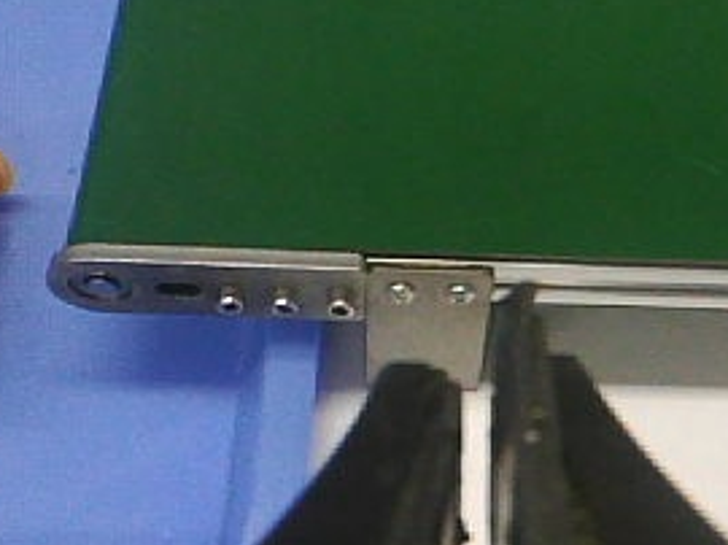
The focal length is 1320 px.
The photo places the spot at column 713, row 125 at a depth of 36.2 centimeters.
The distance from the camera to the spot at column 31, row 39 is 46.6 centimeters.
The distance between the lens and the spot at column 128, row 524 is 37.9 centimeters.
